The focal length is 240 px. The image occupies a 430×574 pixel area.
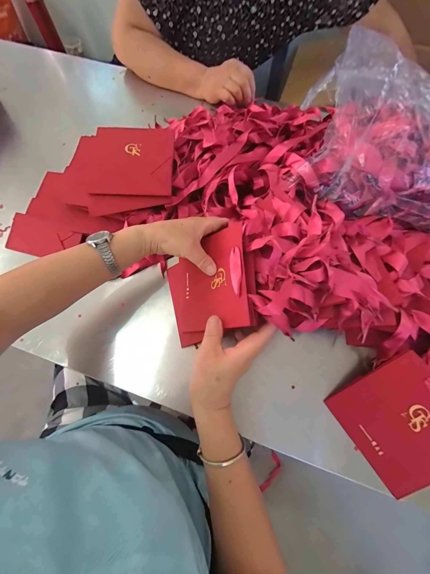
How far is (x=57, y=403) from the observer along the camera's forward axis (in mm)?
497

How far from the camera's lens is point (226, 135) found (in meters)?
0.442

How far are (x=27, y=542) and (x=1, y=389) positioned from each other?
1.219m

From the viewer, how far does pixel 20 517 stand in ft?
0.580

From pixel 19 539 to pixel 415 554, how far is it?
57.57 inches

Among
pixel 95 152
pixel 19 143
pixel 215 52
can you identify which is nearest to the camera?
pixel 95 152

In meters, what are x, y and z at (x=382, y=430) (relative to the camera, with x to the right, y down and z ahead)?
(0.229, 0.196, 0.323)

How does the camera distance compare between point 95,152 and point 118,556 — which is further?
point 95,152

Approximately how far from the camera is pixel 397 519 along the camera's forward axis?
100.6 cm

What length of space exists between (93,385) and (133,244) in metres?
0.379

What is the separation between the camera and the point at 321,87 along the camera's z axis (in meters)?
0.451

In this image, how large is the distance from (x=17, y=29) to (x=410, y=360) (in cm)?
183.9

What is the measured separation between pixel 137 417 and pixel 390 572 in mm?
1304

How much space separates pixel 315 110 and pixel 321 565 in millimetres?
1412

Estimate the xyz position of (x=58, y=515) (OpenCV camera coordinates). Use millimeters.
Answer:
(-124, 181, 188)

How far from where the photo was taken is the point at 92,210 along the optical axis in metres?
0.404

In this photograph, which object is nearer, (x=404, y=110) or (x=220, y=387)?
(x=220, y=387)

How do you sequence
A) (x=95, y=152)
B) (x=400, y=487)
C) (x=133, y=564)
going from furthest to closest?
(x=95, y=152), (x=400, y=487), (x=133, y=564)

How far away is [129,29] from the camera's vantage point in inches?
20.87

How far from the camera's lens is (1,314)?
26.0cm

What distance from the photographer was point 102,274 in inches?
12.48

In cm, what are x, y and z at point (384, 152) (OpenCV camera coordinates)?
(25.1, -19.9, 35.0)

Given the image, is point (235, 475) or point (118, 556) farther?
point (235, 475)
